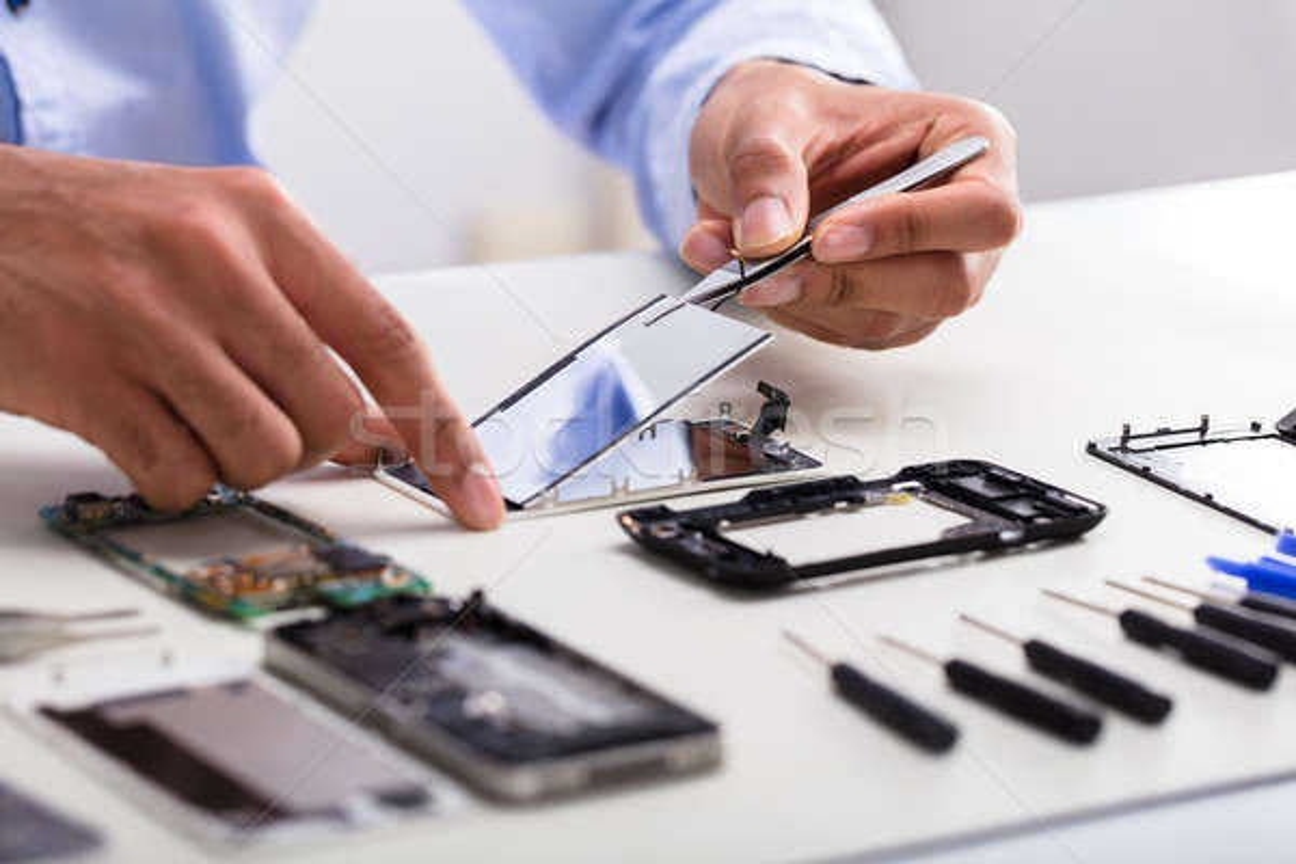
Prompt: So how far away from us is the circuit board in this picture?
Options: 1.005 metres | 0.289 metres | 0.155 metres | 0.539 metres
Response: 0.539 metres

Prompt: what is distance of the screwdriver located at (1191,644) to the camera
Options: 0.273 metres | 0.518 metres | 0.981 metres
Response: 0.518 metres

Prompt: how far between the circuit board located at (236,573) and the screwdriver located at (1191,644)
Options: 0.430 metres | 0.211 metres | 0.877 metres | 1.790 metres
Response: 0.211 metres

